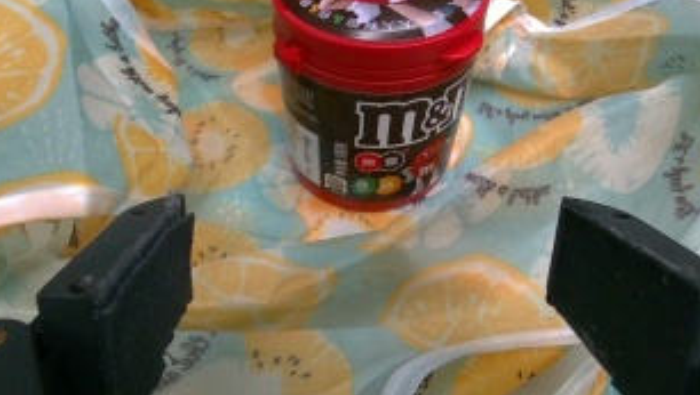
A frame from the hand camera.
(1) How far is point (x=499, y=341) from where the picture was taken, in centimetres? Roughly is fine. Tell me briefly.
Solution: From where the picture was taken, point (x=499, y=341) is about 12 centimetres away.
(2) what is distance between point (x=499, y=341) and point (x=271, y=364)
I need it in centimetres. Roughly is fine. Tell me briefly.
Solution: The straight-line distance between point (x=499, y=341) and point (x=271, y=364) is 5 centimetres.
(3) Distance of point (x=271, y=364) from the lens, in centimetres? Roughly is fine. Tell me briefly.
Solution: The distance between the lens and point (x=271, y=364) is 11 centimetres.
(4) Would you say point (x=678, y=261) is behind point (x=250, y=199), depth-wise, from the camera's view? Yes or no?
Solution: no
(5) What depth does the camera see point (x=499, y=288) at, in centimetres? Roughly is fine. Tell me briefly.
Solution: In this image, the depth of point (x=499, y=288) is roughly 14 centimetres.
